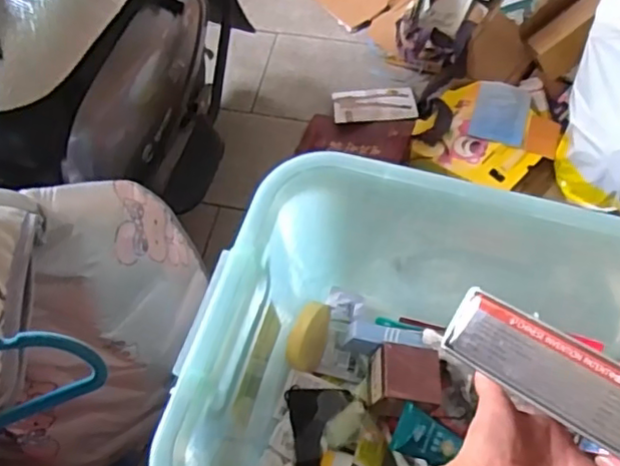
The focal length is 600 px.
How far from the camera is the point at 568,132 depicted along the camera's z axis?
1.35 meters

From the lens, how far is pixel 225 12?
1.28 meters

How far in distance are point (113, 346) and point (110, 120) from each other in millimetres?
435

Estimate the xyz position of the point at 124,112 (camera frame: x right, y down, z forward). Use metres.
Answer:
(-0.315, -0.198, 1.047)

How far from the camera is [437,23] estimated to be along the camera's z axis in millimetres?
1651

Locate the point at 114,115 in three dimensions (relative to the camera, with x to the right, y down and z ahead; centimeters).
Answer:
(-32.4, -18.8, 102.2)

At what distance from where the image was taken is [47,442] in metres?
0.82

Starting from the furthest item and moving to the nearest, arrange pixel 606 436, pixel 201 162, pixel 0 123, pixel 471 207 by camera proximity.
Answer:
1. pixel 201 162
2. pixel 0 123
3. pixel 471 207
4. pixel 606 436

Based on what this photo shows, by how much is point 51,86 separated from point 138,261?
1.105ft

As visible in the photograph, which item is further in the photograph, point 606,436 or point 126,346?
point 126,346

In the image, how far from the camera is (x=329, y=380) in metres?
0.79

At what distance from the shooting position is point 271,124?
1.62 metres

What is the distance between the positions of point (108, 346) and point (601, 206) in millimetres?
1058

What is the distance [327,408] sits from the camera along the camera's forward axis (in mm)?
685

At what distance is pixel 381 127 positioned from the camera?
151.1 centimetres

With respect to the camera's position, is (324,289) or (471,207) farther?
(324,289)

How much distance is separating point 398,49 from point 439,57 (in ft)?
0.36

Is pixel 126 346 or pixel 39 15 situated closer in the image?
pixel 126 346

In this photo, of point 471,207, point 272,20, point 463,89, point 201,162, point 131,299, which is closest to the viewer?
point 471,207

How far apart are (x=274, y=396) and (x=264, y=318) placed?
16.7 cm

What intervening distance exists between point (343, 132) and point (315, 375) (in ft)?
2.90

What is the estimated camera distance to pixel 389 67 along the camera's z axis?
66.11 inches

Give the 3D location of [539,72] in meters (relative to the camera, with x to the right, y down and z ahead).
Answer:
(0.540, -0.369, 1.479)
